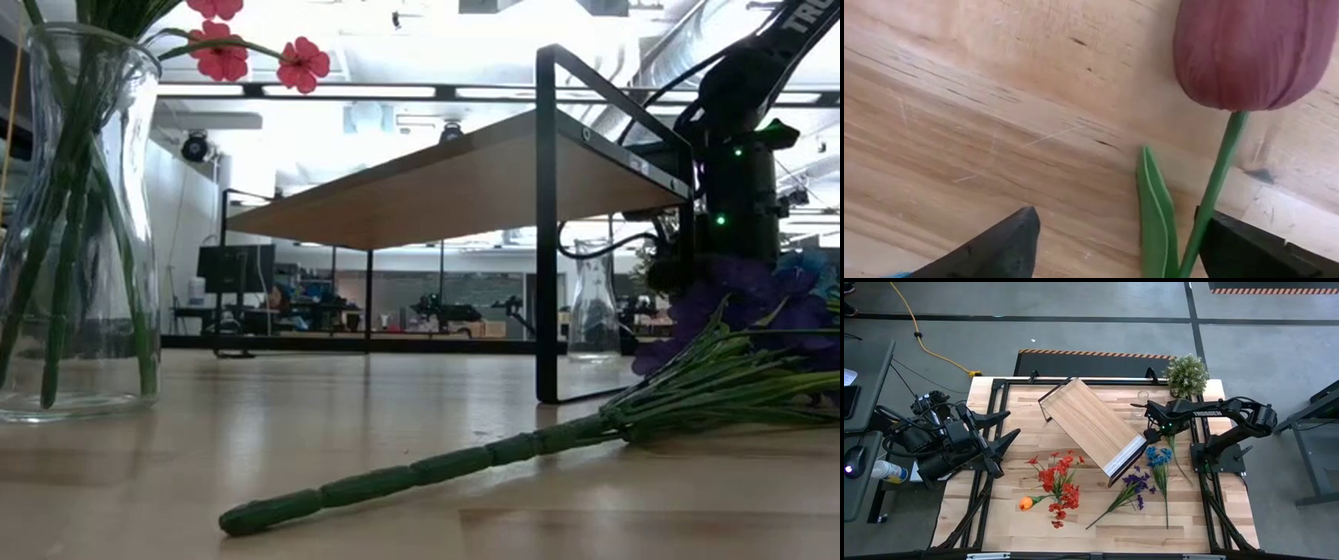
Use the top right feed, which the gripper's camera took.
Compared with the jaws, is the maroon tulip at (1253, 49) on the left or the right? right
In the hand cam, gripper up or down to aim squarely at the maroon tulip at (1253, 49)? up
